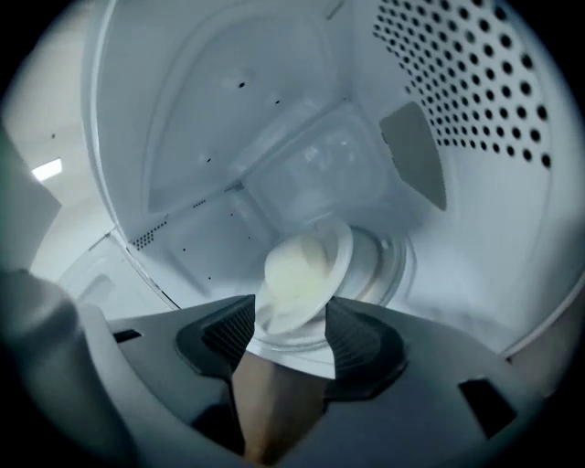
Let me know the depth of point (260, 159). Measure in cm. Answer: 26.3 centimetres
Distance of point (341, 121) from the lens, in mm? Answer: 187 millimetres
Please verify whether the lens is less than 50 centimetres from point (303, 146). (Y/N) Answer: Y
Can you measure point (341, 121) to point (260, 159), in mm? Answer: 170 millimetres
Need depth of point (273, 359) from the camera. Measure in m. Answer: 0.096 metres
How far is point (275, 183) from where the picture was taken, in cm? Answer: 30.1 centimetres
